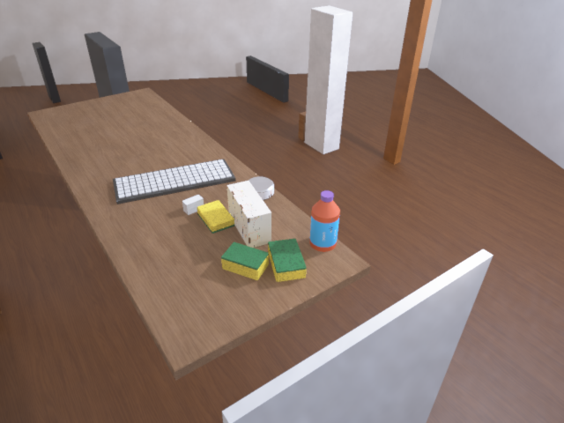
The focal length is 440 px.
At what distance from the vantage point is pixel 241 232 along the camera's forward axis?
114.6 centimetres

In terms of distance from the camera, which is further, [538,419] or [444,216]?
[444,216]

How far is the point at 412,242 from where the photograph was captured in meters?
2.367

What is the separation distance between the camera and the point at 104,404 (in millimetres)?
1601

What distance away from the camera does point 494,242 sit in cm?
237.6

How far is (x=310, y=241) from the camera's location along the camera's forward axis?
44.08 inches

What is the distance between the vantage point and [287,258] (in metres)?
1.033

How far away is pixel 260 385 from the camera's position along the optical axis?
167.0cm

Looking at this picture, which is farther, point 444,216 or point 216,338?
point 444,216

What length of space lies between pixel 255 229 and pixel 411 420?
0.584 meters

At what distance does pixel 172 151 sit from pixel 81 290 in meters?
0.967

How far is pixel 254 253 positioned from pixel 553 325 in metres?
1.594

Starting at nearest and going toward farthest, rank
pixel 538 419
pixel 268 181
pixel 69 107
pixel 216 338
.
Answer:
1. pixel 216 338
2. pixel 268 181
3. pixel 538 419
4. pixel 69 107

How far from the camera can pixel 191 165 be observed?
141.5cm

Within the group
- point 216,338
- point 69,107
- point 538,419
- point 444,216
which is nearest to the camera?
point 216,338

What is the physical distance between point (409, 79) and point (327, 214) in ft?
6.439

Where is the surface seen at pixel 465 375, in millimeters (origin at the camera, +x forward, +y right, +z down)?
(1715, 723, 647)

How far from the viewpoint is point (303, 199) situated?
2687mm

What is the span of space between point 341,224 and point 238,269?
153.2 cm

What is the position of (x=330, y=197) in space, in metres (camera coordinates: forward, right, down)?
(1.035, 0.116, -0.032)

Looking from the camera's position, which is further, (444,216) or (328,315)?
(444,216)

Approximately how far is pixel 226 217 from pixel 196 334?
369 millimetres

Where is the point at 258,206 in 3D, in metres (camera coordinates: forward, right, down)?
(1.093, -0.059, -0.012)
